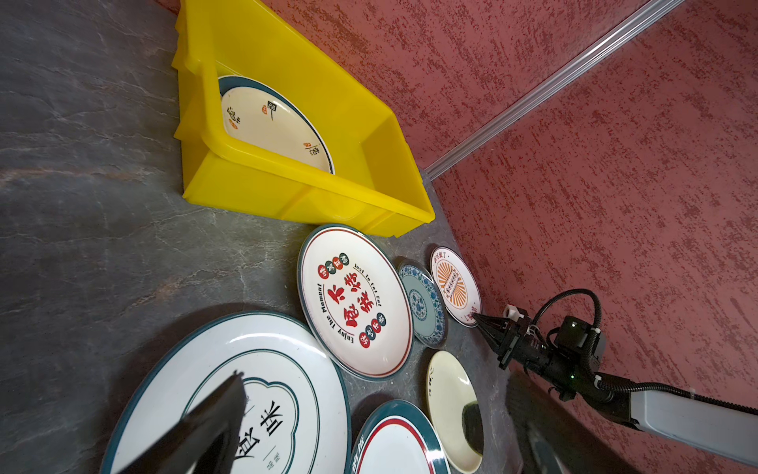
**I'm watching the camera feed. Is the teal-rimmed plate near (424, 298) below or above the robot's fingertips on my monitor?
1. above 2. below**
1. above

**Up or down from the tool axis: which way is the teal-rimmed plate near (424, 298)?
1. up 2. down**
2. down

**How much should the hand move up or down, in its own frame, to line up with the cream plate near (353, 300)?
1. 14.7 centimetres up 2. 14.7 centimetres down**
2. 14.7 centimetres down

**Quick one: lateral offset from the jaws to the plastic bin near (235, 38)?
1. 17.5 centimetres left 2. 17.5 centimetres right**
1. 17.5 centimetres left

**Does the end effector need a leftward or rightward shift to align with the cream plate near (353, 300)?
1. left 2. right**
1. left

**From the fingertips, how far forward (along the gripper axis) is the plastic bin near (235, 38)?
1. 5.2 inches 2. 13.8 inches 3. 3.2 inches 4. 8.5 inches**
2. 13.8 inches

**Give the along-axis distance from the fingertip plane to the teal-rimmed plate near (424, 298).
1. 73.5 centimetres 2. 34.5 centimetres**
2. 34.5 centimetres

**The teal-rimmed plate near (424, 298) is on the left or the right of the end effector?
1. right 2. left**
1. right

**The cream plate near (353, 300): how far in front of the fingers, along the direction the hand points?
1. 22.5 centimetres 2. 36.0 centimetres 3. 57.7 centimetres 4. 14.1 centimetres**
1. 22.5 centimetres

